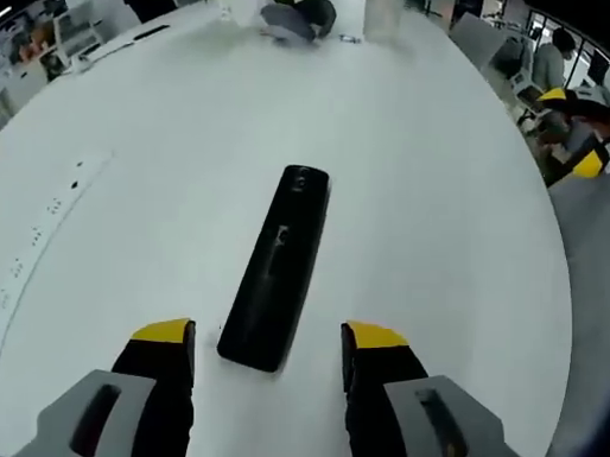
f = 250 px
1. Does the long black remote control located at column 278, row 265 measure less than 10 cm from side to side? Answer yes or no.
yes
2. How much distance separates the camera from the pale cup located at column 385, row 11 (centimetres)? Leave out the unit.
37.3
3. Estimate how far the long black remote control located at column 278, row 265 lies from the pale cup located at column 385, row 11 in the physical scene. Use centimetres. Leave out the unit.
53.1
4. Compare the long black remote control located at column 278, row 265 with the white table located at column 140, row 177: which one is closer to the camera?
long black remote control
